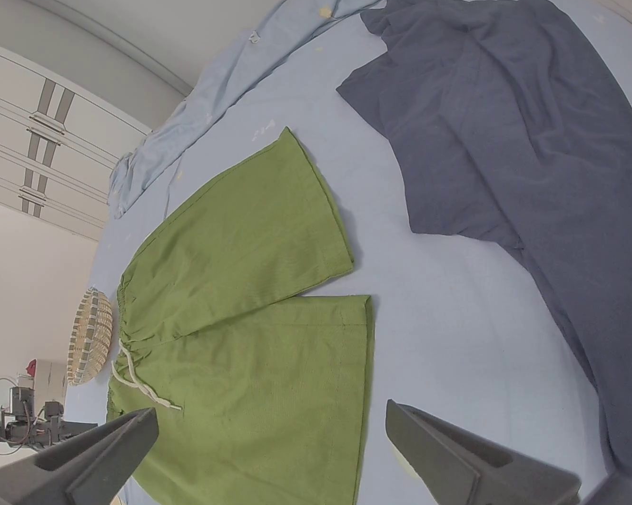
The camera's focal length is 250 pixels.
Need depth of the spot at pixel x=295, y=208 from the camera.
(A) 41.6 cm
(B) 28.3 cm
B

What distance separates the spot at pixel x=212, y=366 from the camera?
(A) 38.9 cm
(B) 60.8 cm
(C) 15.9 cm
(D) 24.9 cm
D

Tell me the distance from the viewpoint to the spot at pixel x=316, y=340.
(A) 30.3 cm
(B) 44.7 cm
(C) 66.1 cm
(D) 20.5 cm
D

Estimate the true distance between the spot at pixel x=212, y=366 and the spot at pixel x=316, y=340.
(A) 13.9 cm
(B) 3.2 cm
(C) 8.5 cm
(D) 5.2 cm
A

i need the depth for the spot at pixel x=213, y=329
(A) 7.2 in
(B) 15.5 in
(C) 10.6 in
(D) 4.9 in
C

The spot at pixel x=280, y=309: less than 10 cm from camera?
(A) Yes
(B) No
B

